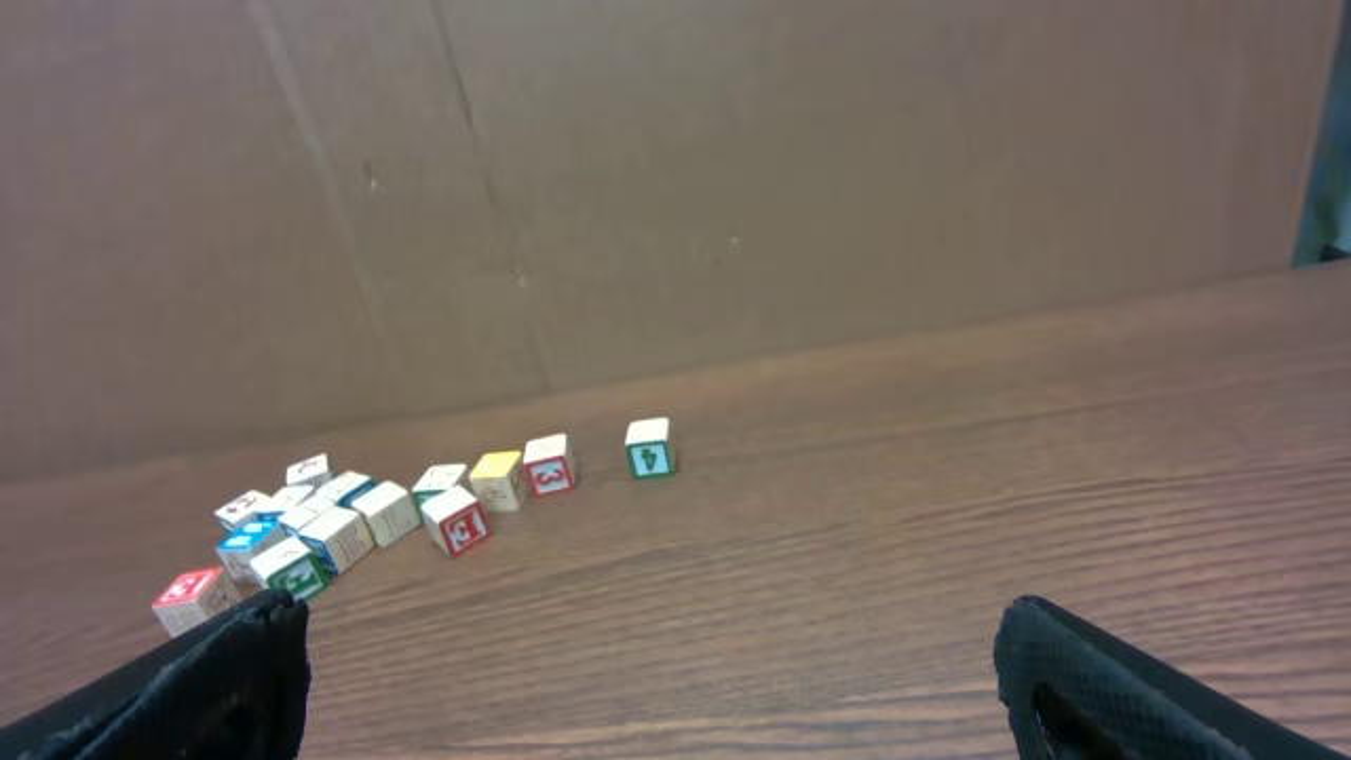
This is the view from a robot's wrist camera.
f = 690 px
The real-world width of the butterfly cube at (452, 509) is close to 33 millimeters.
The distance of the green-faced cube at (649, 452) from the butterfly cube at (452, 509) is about 134 millimeters.
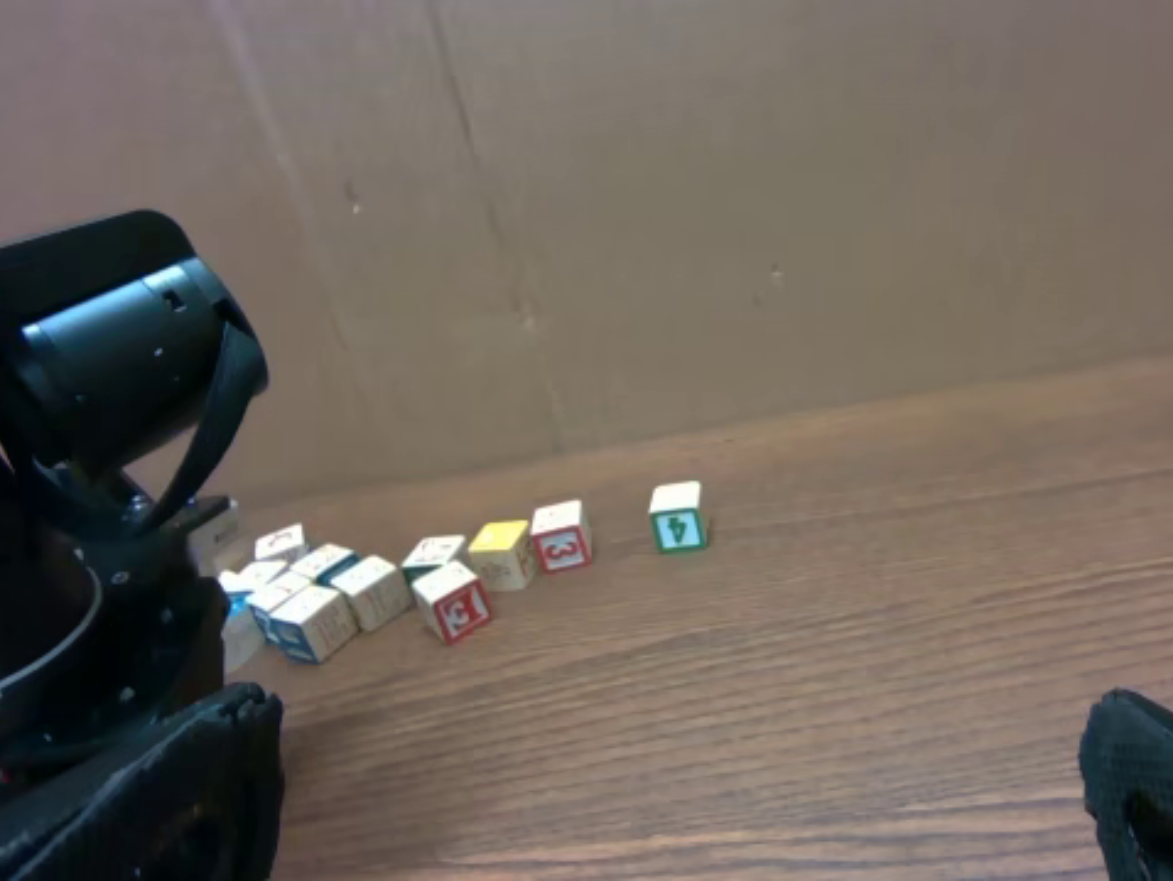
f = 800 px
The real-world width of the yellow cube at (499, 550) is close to 37 millimeters.
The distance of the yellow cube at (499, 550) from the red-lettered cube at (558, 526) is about 37 millimeters.
